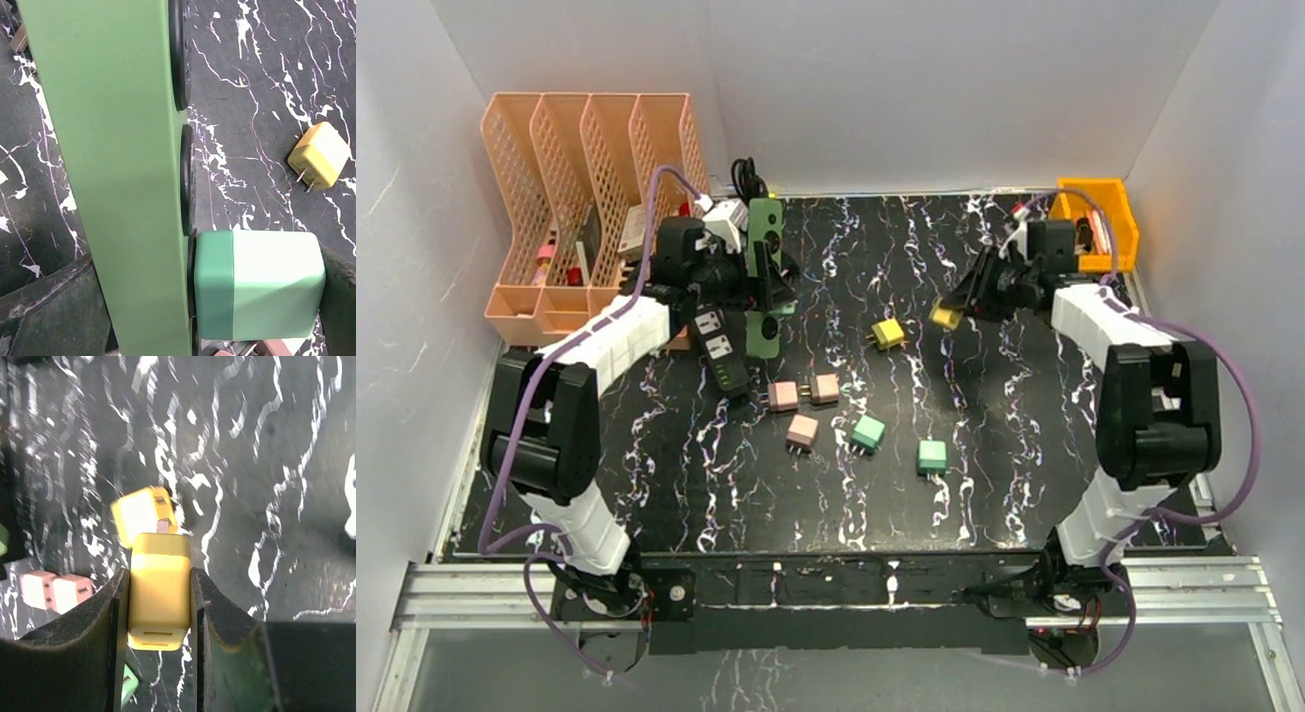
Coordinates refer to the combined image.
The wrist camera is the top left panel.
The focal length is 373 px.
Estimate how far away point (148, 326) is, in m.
0.127
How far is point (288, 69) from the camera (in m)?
0.336
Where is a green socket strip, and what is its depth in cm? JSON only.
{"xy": [113, 172], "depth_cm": 9.2}
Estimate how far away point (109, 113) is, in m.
0.083
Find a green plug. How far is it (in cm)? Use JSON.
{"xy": [259, 285], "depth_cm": 12.3}
